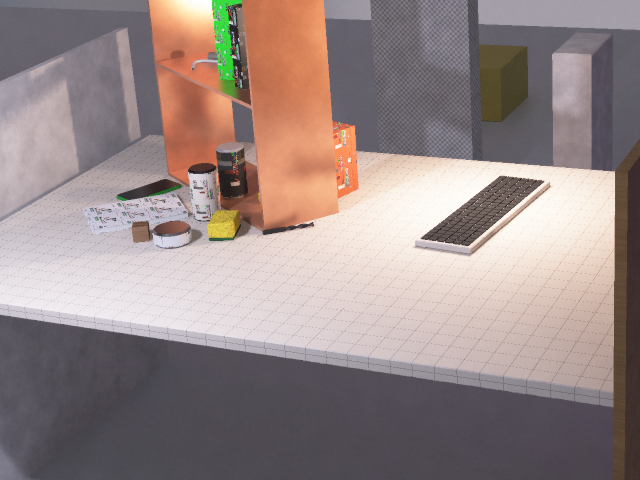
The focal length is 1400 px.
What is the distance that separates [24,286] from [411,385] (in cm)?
132.4

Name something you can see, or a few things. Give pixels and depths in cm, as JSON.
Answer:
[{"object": "block", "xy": [140, 231], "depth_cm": 309.9}, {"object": "can", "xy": [172, 235], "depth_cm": 304.5}]

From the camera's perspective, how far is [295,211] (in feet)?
10.265

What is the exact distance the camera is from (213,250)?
303.3 centimetres

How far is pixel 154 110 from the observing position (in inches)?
258.69

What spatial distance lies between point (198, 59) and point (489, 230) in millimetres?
883

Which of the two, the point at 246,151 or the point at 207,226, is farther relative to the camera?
the point at 246,151

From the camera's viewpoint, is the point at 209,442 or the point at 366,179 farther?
the point at 209,442

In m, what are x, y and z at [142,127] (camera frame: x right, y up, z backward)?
(-0.804, 0.509, -6.331)

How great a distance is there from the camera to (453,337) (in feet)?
8.391

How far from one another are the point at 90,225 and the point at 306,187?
1.695 feet

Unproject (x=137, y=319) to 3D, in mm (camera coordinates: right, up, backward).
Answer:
(-356, -155, -2730)

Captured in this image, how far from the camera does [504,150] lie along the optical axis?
18.605ft

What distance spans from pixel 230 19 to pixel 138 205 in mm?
510

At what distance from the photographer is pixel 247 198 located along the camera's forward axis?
10.819ft

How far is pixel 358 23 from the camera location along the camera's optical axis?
789.8 cm

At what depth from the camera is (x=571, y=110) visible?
4.123m

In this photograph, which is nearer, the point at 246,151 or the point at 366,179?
the point at 366,179
